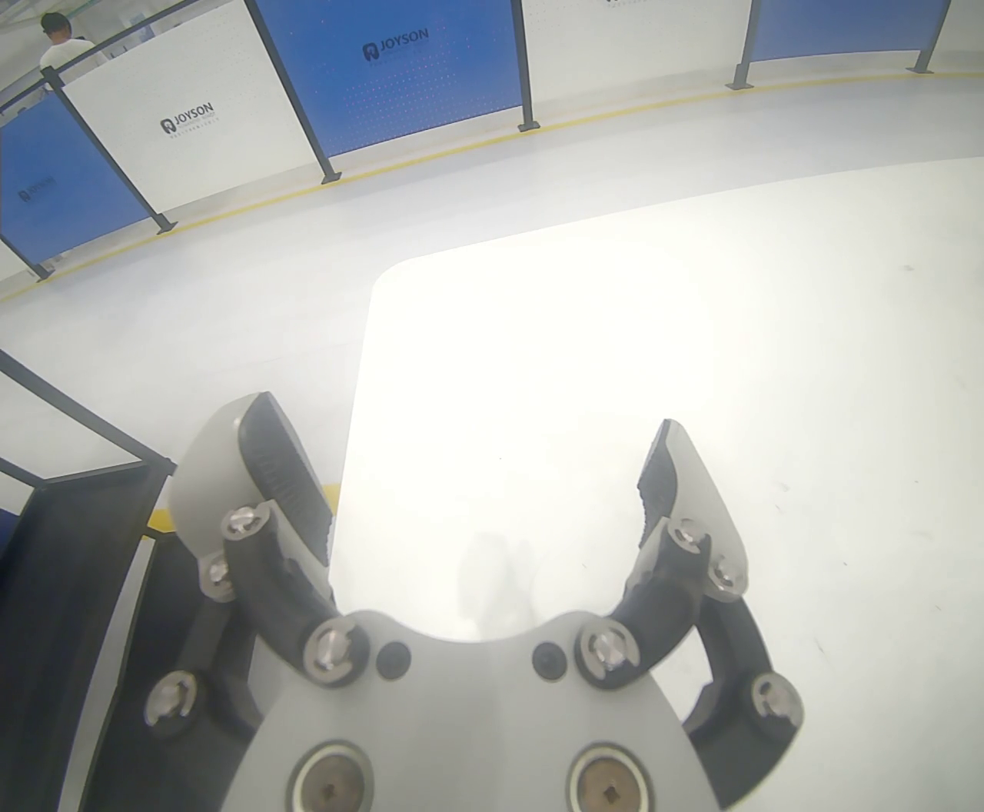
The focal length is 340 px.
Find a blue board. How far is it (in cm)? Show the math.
Pixel: (373, 71)
Endpoints: (290, 78), (518, 78)
Size in pixels = 518 - 290 = 228 px
Real size ~ 128.7 cm
Distance from the camera = focal length * real size / size in pixels = 340 * 128.7 / 228 = 191.9 cm
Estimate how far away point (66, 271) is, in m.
2.550
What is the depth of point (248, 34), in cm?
185.7
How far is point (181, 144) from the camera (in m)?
2.230
